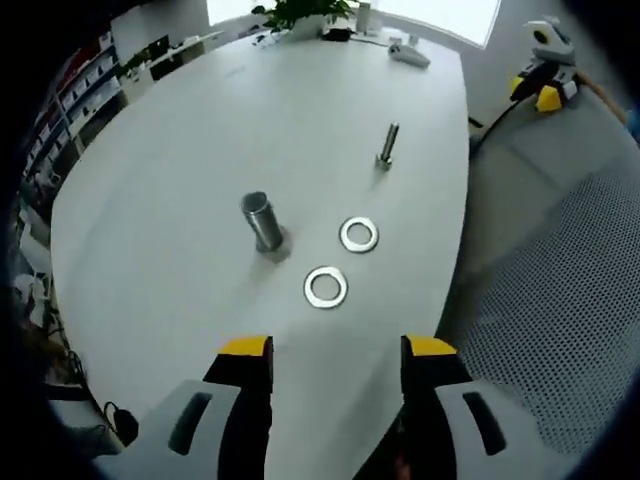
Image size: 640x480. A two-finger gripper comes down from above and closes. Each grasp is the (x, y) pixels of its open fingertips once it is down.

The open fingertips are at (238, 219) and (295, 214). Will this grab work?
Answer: Yes

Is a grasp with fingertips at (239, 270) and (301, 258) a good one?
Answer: No

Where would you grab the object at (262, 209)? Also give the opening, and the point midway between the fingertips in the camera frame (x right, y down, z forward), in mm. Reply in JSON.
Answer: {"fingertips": [[240, 237], [288, 212]], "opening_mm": 41, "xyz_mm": [-50, -14, 152]}

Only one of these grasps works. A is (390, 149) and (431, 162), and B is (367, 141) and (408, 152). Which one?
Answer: B

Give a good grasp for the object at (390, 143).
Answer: [[375, 151], [399, 141]]

